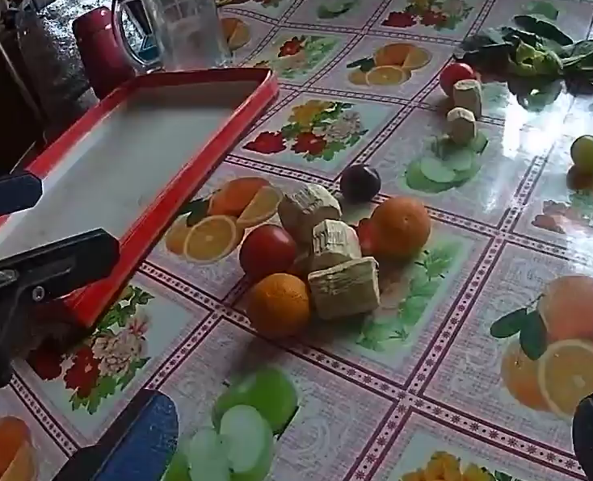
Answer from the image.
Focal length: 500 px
What's the 3D distance the point at (x=273, y=292) to the point at (x=330, y=245)? Reply in plain English.

Taking depth into account, the point at (x=273, y=292) and the point at (x=330, y=245) are 43 mm apart.

What's the 3D distance the point at (x=586, y=169) to the point at (x=337, y=382)? Reply in plain English.

Taking depth into account, the point at (x=586, y=169) and the point at (x=337, y=382) are 225 mm apart.

What's the 3D distance the point at (x=468, y=50) to the point at (x=440, y=32)? Reply in plain English.

Taking depth into account, the point at (x=468, y=50) and the point at (x=440, y=32) are 51 mm apart.

What depth does the camera see the point at (x=468, y=50) at? Reply in plain English.

The camera sees the point at (x=468, y=50) at a depth of 455 mm.

Need depth of the point at (x=273, y=292) from the camera. Reply in plain English.

From where the picture was taken, the point at (x=273, y=292) is about 252 mm away.

quick q: the point at (x=337, y=382) under 500 mm from the cam? (yes/no)

yes

How much greater is the camera distance to the point at (x=586, y=169) than to the point at (x=284, y=460)? Reply in plain English.

The depth offset of the point at (x=586, y=169) relative to the point at (x=284, y=460) is 86 mm.

